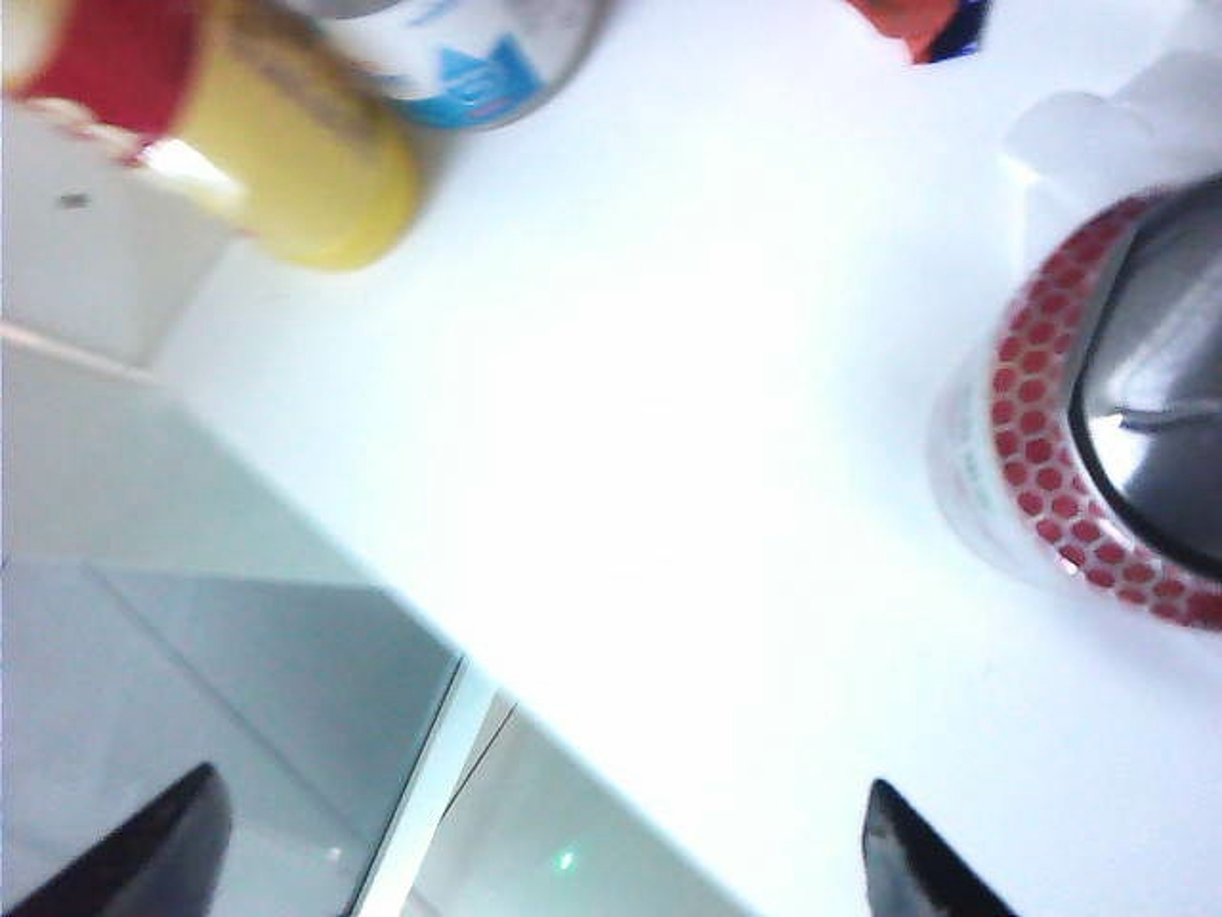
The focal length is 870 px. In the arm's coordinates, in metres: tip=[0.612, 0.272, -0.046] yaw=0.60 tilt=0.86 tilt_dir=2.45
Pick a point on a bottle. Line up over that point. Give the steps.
Bottle: at (218, 96)
Spot straight below the gripper: (761, 740)
Gap right in the image ≈ -0.114 m
Gap up in the image ≈ 0.151 m
Image right, in the arm's axes = (cos(yaw), sin(yaw)) = (cos(0.60), sin(0.60)) = (0.825, 0.565)
Image up, in the arm's axes = (-sin(yaw), cos(yaw)) = (-0.565, 0.825)
Move = gap right × image right + gap up × image up = -0.114 × (0.825, 0.565) + 0.151 × (-0.565, 0.825) = (-0.179, 0.060) m
Target = tip + move = (0.612, 0.272) + (-0.179, 0.060) = (0.433, 0.332) m
Distance to move = √((-0.179)² + 0.060²) = 0.189 m
Lined up before the move (within 0.02 m)? 0.189 ≥ 0.02, so no
